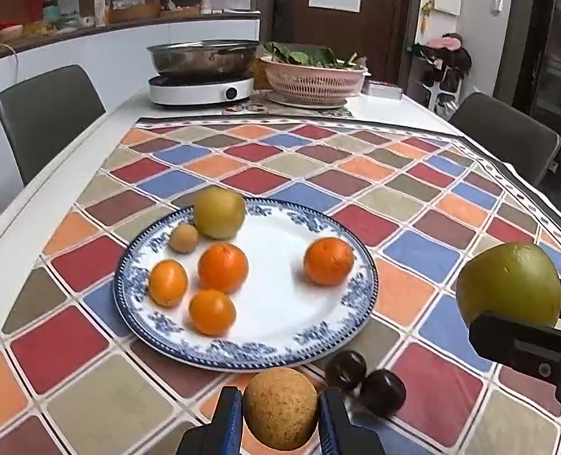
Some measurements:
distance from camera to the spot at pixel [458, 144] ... 74.4 centimeters
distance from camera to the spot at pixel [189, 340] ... 23.5 centimeters
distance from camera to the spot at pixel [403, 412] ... 20.6 centimeters
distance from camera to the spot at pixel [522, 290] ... 11.9 centimeters
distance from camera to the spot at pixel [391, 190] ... 48.4 centimeters
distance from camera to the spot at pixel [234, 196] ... 34.5 centimeters
